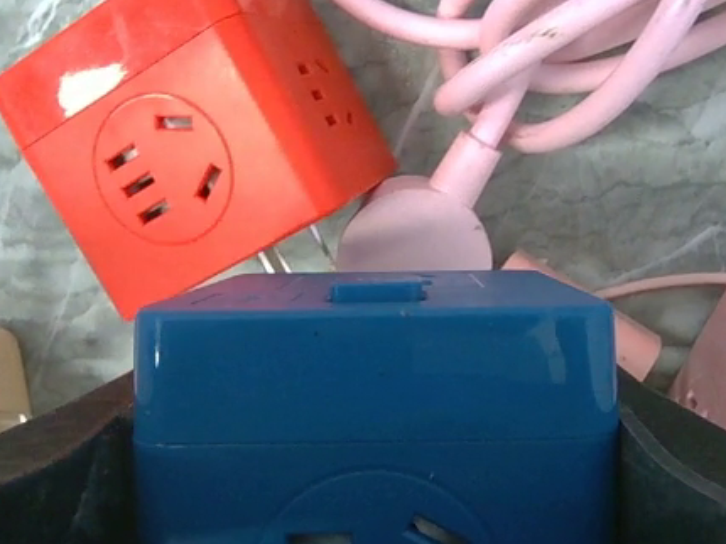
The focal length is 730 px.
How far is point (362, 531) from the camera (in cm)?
8.5
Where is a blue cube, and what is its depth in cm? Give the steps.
Position in the image: (373, 419)
Edge pixels: (135, 462), (613, 462)
Span in pixels = 613 - 135 = 478 px
Real span ≈ 5.6 cm
Depth = focal length · real span / span in pixels = 730 · 5.6 / 478 = 8.6 cm
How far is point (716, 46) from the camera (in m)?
0.167
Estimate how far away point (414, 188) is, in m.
0.168
